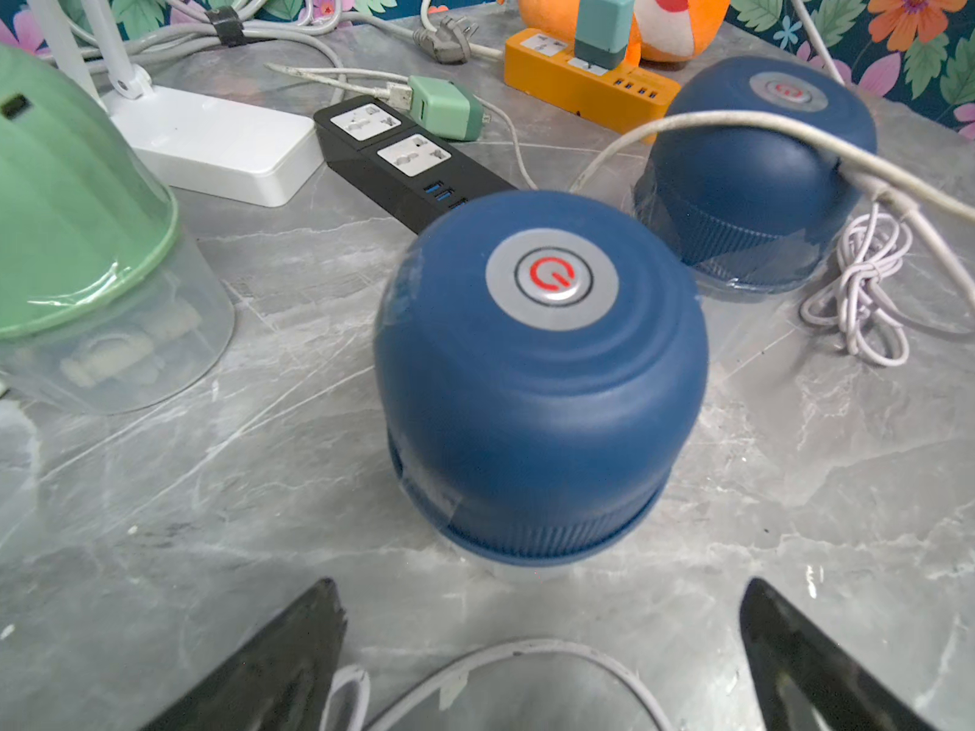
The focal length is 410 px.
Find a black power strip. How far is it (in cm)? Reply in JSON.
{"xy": [419, 178], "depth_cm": 24.4}
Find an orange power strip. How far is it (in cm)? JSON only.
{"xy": [623, 97], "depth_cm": 33.9}
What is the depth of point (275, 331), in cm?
21.3
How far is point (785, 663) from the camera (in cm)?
7.7
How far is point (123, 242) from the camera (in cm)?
13.7
